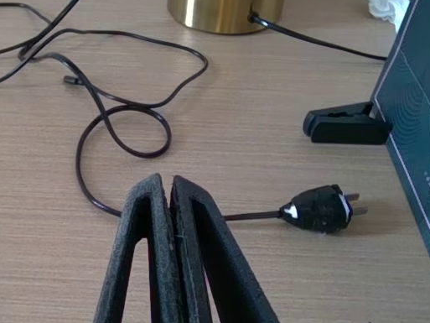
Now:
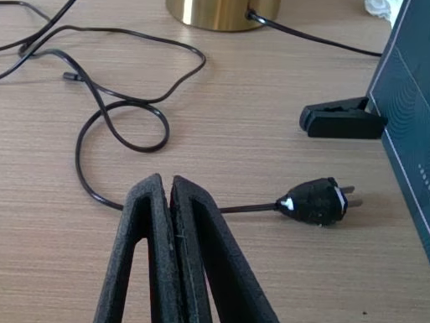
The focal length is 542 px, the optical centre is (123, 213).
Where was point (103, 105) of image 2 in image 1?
[104, 109]
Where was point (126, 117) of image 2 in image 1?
[127, 122]
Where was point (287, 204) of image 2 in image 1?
[291, 212]
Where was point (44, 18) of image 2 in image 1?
[45, 20]
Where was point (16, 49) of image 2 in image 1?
[16, 53]
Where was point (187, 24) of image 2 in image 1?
[189, 27]
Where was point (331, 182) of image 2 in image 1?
[335, 189]
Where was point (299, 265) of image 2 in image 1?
[303, 274]
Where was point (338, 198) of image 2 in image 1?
[342, 206]
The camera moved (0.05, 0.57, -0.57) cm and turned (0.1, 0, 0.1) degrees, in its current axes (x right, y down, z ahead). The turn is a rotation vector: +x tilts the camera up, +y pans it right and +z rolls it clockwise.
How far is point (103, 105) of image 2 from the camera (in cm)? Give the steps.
In image 1: (104, 109)
Lens distortion: small
With the camera's turn undone = (104, 109) rotated by (-0.1, 0, -0.1) degrees = (104, 110)
Parallax in y = 110 - 105 = 5 px, too small to triangulate
Depth ≈ 46.2 cm
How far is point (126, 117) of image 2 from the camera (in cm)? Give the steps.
In image 1: (127, 122)
Lens distortion: small
With the camera's turn undone = (127, 122) rotated by (-0.1, 0, -0.1) degrees = (127, 123)
Parallax in y = 123 - 117 = 6 px, too small to triangulate
Depth ≈ 45.9 cm
